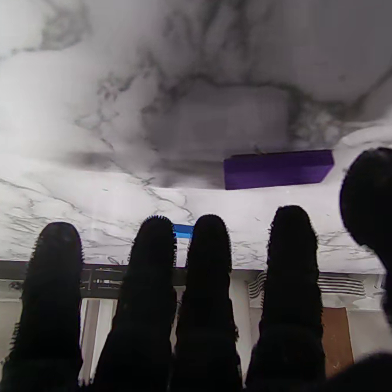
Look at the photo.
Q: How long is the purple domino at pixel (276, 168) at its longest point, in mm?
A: 44
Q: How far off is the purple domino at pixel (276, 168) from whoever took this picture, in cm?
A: 13.0
